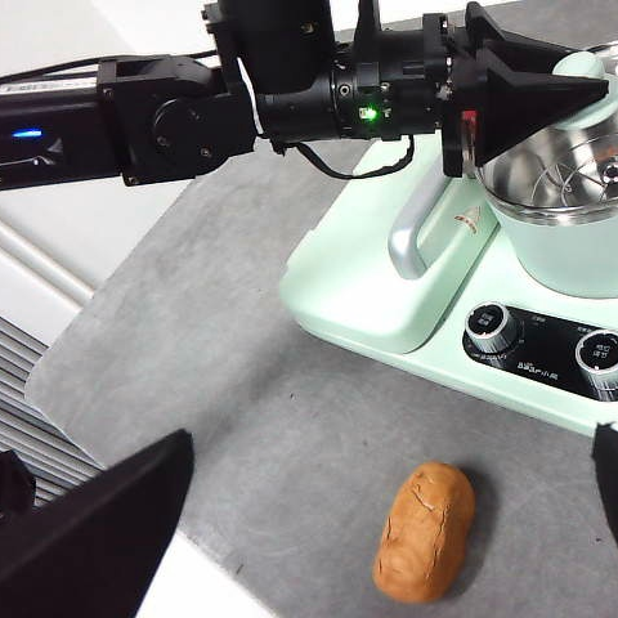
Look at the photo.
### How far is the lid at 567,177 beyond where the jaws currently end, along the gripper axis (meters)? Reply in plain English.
In the pointing direction, the distance still to close between the jaws and the lid at 567,177 is 0.279 m.

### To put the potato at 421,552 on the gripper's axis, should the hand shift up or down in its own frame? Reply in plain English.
For pointing at the potato at 421,552, the required vertical shift in the gripper frame is down.

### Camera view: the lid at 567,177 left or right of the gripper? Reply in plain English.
Relative to the gripper, the lid at 567,177 is on the right.

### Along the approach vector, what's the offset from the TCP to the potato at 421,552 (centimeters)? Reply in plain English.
The remaining forward travel before the fingers are even with the potato at 421,552 is 18.2 cm.

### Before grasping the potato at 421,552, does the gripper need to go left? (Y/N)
N

